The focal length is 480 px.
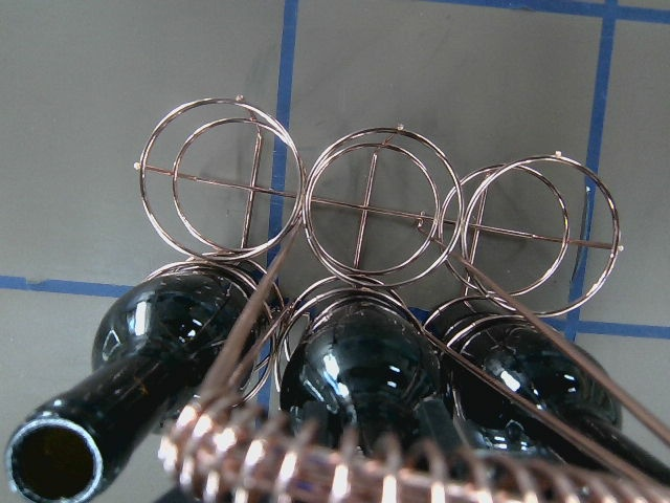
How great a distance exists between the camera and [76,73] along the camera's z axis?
1.174 ft

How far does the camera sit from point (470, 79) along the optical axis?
361 mm

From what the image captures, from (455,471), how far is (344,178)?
0.27 meters

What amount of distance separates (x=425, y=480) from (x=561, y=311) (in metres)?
0.29

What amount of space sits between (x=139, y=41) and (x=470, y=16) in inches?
9.63

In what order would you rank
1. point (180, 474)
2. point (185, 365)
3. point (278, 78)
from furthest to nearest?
point (278, 78) → point (185, 365) → point (180, 474)

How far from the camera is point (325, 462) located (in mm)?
106

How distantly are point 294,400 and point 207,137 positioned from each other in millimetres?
238

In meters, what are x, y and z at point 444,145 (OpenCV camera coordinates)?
(0.078, -0.078, 0.365)

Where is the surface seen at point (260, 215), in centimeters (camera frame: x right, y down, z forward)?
(-6.2, -2.5, 37.0)

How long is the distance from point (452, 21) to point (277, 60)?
132 mm

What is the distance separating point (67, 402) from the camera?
12.6 cm

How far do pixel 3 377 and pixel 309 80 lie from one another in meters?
0.33

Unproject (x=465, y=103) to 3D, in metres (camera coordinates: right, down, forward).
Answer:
(0.093, -0.109, 0.362)

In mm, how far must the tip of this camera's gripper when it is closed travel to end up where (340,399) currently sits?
15

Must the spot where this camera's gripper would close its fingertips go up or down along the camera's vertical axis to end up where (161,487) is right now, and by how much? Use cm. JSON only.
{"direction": "down", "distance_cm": 13.4}

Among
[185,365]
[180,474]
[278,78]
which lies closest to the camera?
[180,474]

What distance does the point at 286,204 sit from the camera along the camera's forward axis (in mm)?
368

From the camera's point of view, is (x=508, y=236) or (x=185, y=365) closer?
(x=185, y=365)

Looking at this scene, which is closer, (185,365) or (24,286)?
(185,365)

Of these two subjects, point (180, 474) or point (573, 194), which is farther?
point (573, 194)

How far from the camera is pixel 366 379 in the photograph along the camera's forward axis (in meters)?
0.17

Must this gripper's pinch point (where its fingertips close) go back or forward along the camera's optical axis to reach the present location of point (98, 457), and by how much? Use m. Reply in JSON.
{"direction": "back", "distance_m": 0.038}

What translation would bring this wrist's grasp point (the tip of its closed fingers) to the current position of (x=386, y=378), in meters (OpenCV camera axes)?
(0.005, -0.014, 0.013)

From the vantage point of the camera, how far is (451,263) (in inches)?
14.65

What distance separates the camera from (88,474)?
0.12 m

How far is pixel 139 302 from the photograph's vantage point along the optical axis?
210 mm
